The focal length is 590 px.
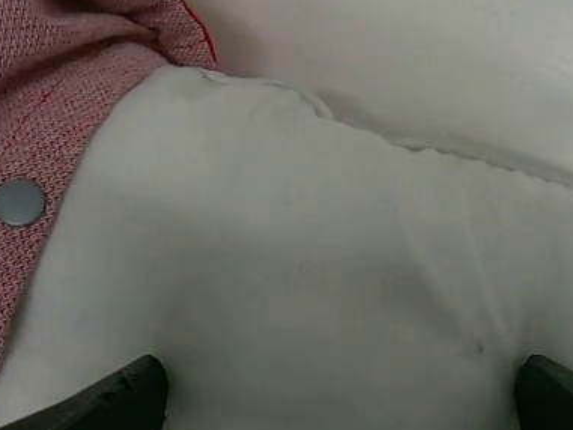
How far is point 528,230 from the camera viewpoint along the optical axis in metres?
0.147

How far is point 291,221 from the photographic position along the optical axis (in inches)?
5.85

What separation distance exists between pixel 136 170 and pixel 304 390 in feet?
0.230

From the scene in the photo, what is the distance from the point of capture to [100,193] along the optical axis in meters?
0.157

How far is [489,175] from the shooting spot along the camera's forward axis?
15.2 cm

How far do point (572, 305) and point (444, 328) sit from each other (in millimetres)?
34

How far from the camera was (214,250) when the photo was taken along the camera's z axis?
151 millimetres

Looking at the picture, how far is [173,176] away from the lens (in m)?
0.155

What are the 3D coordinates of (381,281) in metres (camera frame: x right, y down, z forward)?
(0.023, 0.016, 0.144)

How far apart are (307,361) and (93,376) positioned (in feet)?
0.181

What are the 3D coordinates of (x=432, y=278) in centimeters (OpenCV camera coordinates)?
(3.6, 1.6, 14.2)

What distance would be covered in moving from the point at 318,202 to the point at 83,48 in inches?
3.00

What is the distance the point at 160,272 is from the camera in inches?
6.03

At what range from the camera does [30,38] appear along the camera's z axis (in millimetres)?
157

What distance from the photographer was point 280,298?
5.78 inches

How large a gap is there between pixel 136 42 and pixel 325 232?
0.259 feet

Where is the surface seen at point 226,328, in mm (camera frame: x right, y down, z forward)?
(-15, 29, 149)
